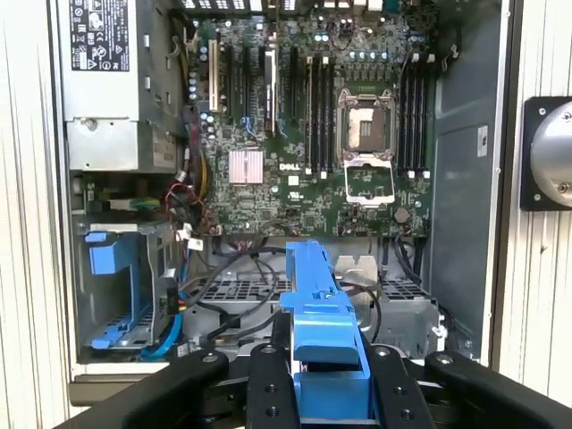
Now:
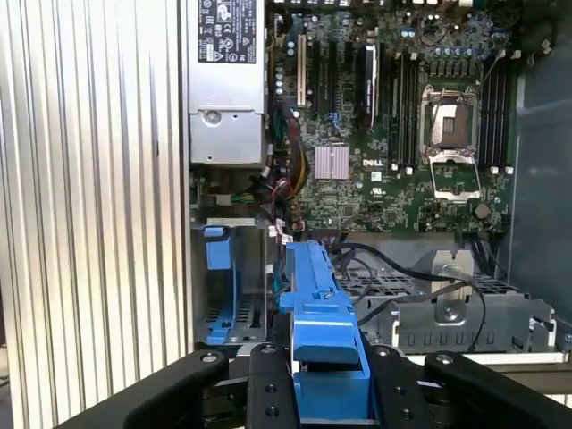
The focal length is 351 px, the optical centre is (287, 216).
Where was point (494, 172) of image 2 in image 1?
[411, 176]
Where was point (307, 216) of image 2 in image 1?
[225, 220]
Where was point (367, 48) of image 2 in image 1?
[267, 53]
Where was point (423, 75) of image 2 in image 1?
[339, 79]
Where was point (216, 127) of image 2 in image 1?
[93, 134]
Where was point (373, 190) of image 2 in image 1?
[290, 194]
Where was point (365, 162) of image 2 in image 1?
[281, 166]
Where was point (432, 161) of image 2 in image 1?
[347, 165]
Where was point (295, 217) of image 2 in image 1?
[212, 221]
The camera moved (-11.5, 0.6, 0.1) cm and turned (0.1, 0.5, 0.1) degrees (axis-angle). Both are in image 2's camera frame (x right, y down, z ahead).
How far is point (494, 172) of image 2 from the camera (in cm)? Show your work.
In image 1: (411, 176)
Lens distortion: small
Without the rotation = (411, 176) rotated by (-0.1, -0.5, -0.1) degrees = (407, 177)
Parallax in x = 407 - 494 = -87 px
Pixels from centre = 407 - 287 = 120 px
Depth = (focal length * move right - pixels from centre * move ahead) / parallax = (351 * (-11.5) - 120 * 0.1) / (-87) = (-4036.5 - 12) / (-87) = -4048.5 / (-87) = 46.5 cm
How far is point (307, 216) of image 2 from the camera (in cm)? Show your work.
In image 1: (225, 220)
Lens distortion: small
Without the rotation = (225, 220) rotated by (-0.1, -0.5, -0.1) degrees = (222, 221)
Parallax in x = 222 - 307 = -85 px
Pixels from centre = 222 - 287 = -65 px
Depth = (focal length * move right - pixels from centre * move ahead) / parallax = (351 * (-11.5) - (-65) * 0.1) / (-85) = (-4036.5 - (-6.5)) / (-85) = -4030 / (-85) = 47.4 cm
